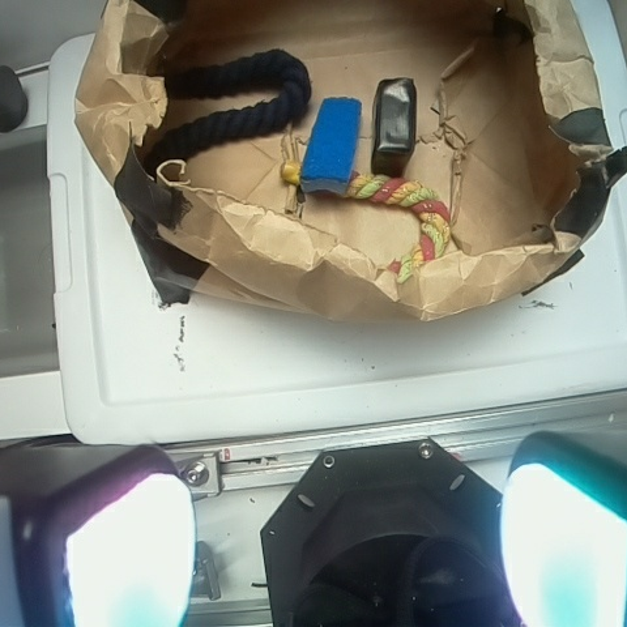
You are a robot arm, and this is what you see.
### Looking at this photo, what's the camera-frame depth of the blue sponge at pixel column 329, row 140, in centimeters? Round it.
about 26 centimeters

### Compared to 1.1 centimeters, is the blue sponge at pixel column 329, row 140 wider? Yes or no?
yes

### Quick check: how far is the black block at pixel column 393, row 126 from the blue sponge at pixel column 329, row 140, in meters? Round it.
about 0.04 meters

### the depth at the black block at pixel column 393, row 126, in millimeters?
about 251 millimeters

